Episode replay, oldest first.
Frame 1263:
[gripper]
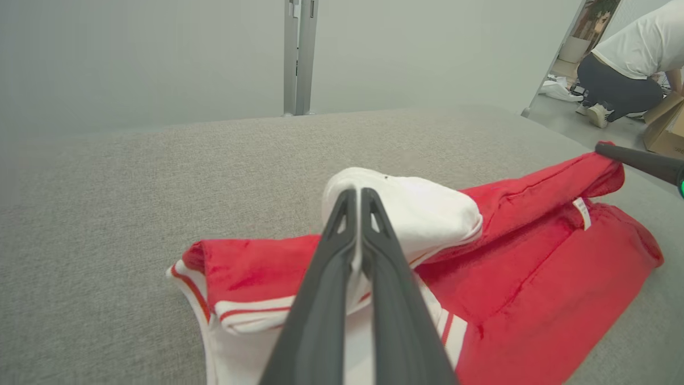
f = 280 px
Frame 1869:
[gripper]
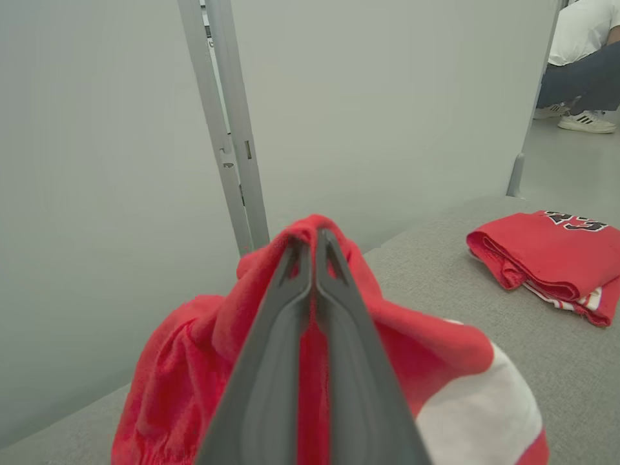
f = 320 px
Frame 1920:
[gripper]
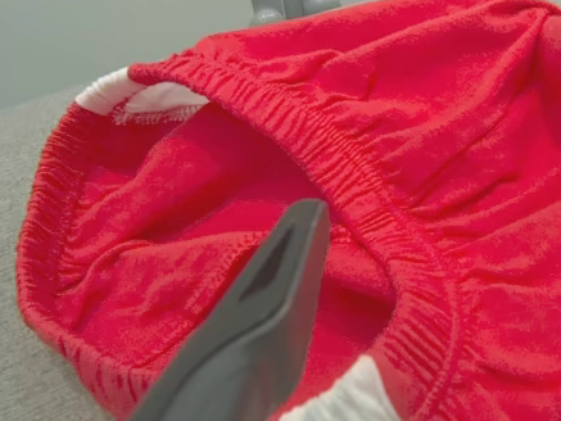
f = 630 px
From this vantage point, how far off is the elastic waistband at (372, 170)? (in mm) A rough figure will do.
Maybe 190 millimetres.
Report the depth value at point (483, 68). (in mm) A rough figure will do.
It's roughly 196 millimetres from the lens.
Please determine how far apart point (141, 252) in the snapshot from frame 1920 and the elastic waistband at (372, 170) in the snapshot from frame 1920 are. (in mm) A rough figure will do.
Estimated: 78 millimetres.
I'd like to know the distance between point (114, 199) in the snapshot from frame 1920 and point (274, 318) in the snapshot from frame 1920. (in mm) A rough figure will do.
The distance is about 156 millimetres.
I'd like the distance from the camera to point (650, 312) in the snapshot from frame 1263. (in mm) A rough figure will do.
237 millimetres.
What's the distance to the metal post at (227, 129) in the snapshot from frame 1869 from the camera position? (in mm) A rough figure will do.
Estimated at 542 millimetres.
